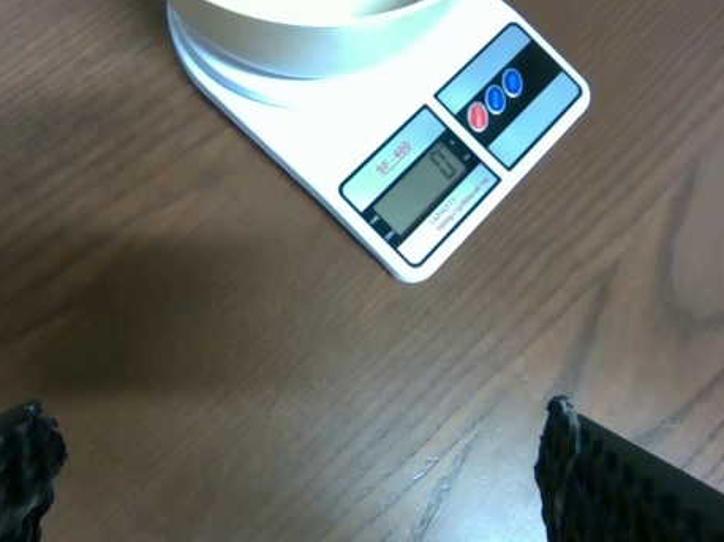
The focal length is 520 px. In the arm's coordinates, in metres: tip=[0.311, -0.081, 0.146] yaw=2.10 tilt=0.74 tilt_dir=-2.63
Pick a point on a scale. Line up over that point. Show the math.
Scale: pixel (411, 138)
Going straight down, the gripper lands at: (296, 418)
Offset right in the image ≈ 0.055 m
Offset up in the image ≈ 0.136 m
Image right, in the arm's axes = (cos(yaw), sin(yaw)) = (cos(2.10), sin(2.10)) = (-0.505, 0.863)
Image up, in the arm's axes = (-sin(yaw), cos(yaw)) = (-0.863, -0.505)
Move = offset right × image right + offset up × image up = 0.055 × (-0.505, 0.863) + 0.136 × (-0.863, -0.505) = (-0.145, -0.021) m
Goal = tip + move = (0.311, -0.081) + (-0.145, -0.021) = (0.166, -0.102) m
Length of the move = √((-0.145)² + (-0.021)²) = 0.147 m
Lined up before moving (within 0.02 m)? 0.147 ≥ 0.02, so no
